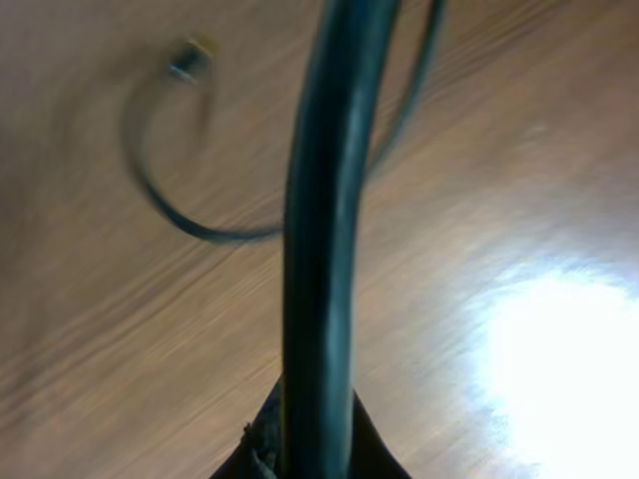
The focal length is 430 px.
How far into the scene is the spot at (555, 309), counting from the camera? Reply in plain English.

The spot at (555, 309) has a depth from the camera of 313mm.

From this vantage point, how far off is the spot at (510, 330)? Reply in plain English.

From the lens, the spot at (510, 330) is about 310mm away.

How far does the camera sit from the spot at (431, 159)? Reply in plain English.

The distance from the camera to the spot at (431, 159) is 313mm.

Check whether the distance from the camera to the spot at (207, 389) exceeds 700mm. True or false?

false

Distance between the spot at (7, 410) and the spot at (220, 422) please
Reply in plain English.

A string stretched from the spot at (7, 410) to the spot at (220, 422) would measure 142mm.

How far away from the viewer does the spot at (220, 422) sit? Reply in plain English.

The spot at (220, 422) lies at roughly 294mm from the camera.

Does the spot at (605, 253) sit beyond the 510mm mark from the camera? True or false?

false

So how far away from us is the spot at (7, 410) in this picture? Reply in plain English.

Relative to the camera, the spot at (7, 410) sits at a depth of 285mm.

